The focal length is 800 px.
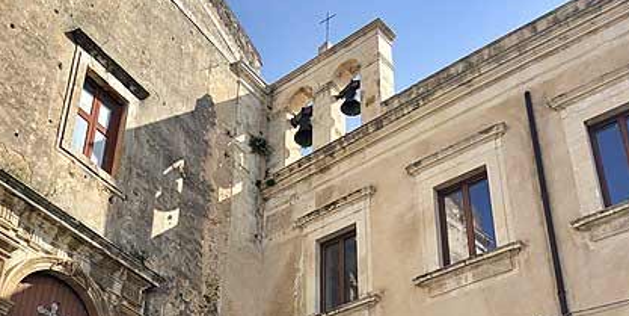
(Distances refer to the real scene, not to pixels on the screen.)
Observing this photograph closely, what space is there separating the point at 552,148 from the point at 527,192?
60 centimetres

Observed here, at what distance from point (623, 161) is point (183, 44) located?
669cm

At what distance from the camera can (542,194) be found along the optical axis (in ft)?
30.2

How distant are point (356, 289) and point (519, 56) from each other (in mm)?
3753

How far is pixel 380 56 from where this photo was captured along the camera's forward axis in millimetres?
12617

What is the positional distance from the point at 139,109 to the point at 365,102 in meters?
3.49

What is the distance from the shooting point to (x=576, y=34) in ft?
32.4

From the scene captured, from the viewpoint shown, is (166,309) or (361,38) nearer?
(166,309)

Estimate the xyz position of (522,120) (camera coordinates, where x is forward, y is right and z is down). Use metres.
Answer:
(9.95, 2.59, -0.47)

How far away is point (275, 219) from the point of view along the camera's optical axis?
12.4 meters

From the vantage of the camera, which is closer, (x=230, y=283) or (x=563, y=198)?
(x=563, y=198)

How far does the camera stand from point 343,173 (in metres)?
11.8

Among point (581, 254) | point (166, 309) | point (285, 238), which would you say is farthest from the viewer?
point (285, 238)

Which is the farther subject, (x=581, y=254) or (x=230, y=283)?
(x=230, y=283)

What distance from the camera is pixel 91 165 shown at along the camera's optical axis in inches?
379

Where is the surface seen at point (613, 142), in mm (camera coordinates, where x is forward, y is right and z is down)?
(9090, 3388, -171)

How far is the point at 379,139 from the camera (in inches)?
452

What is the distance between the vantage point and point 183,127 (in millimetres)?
11649

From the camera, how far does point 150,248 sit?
10.3m

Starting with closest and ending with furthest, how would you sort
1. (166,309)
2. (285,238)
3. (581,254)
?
1. (581,254)
2. (166,309)
3. (285,238)

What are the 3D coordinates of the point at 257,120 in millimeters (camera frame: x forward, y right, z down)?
(13595, -978, -643)

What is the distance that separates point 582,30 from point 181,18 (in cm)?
603

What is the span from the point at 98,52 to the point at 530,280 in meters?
6.00
